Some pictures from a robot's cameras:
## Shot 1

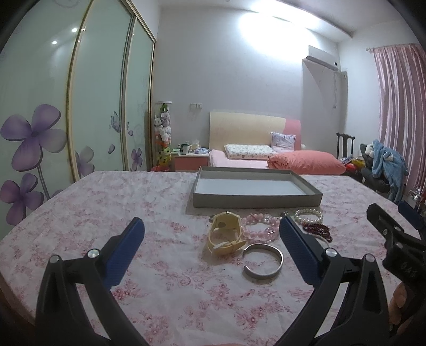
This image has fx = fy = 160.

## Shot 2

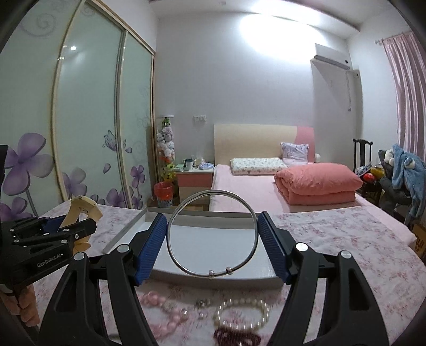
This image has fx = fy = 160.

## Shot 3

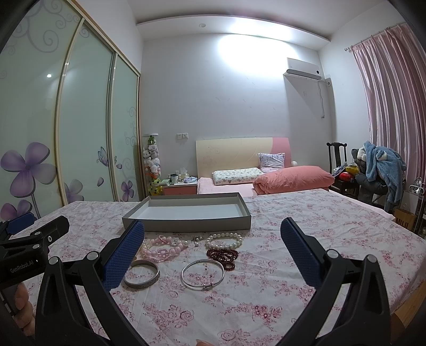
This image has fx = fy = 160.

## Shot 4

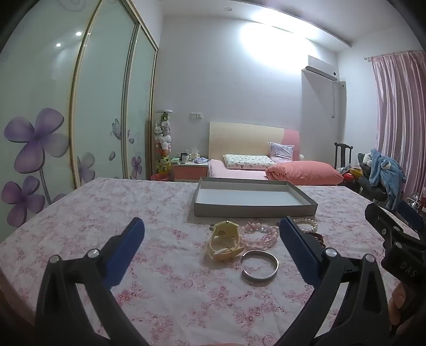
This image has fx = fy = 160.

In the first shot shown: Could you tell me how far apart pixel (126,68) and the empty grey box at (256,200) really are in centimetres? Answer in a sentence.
They're about 170.4 cm apart.

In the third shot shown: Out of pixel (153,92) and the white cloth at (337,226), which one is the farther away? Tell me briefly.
Pixel (153,92), I'd say.

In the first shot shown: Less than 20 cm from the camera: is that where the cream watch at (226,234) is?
no

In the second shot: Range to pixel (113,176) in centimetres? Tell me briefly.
137.5 cm, roughly.

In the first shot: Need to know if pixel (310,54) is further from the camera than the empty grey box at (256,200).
yes

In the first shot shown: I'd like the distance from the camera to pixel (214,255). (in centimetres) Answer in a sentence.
Its depth is about 22.1 cm.

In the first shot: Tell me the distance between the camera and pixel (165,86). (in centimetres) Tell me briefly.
Roughly 209.0 cm from the viewpoint.

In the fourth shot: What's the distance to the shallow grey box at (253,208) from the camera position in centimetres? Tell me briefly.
Looks like 36.2 cm.

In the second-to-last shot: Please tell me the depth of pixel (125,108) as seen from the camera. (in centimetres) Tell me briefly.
183.1 cm.

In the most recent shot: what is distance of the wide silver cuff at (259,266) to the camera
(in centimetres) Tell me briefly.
Roughly 22.1 cm.

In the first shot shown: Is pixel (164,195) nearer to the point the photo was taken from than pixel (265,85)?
yes

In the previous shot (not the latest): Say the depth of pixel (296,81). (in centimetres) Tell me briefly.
Close to 233.1 cm.

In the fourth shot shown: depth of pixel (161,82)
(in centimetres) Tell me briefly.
Looks like 211.1 cm.

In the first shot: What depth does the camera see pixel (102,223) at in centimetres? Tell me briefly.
About 26.2 cm.

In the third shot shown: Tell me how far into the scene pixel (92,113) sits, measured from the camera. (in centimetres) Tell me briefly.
About 117.4 cm from the camera.

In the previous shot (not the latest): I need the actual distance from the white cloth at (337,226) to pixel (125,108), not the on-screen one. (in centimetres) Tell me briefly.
approx 233.2 cm

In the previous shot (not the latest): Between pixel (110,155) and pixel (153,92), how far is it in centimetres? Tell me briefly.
Just about 133.2 cm.

